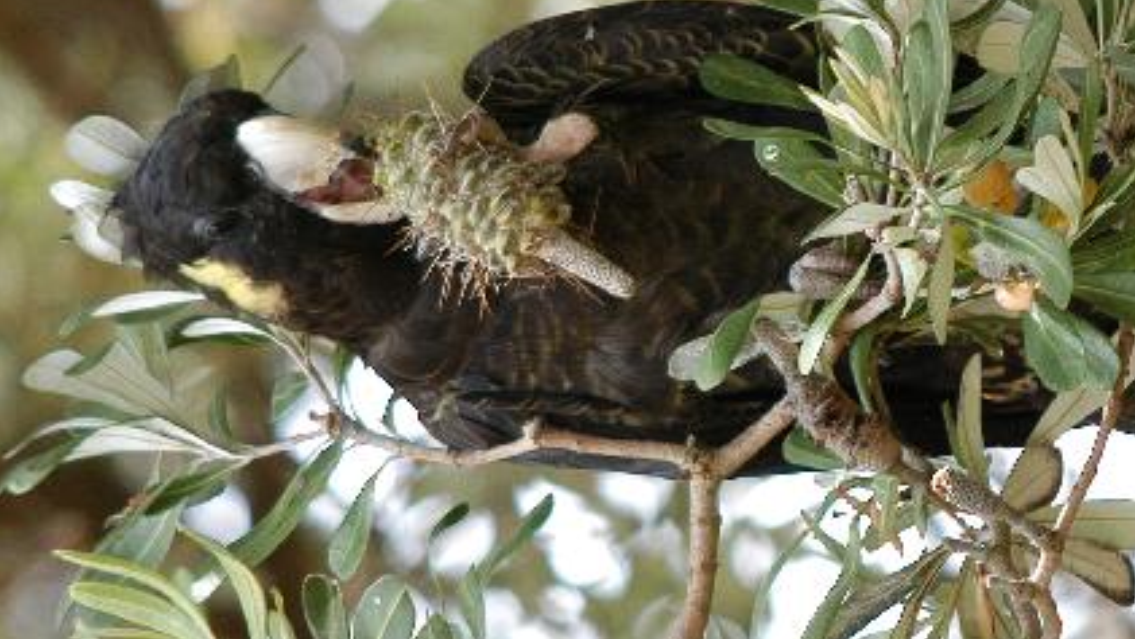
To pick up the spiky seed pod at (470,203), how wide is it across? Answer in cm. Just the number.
4.7
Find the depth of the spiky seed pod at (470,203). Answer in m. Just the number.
1.132
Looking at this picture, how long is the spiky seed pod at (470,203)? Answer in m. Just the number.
0.086
